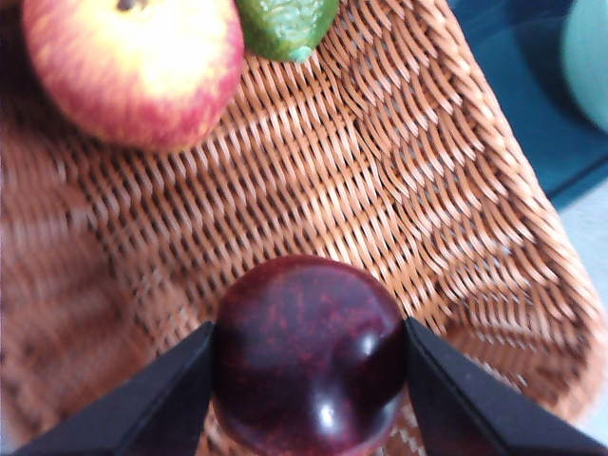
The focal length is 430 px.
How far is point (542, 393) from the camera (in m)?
0.169
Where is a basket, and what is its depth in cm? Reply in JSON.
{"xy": [370, 156], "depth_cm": 21.1}
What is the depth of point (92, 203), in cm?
18.0
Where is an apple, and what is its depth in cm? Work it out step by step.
Pixel: (142, 71)
Endpoints: (37, 75), (239, 75)
Size in pixels = 239 - 37 = 202 px
Actual size ≈ 6.2 cm
Distance = focal length × actual size / size in pixels = 430 × 6.2 / 202 = 13.2 cm
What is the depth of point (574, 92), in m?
0.251
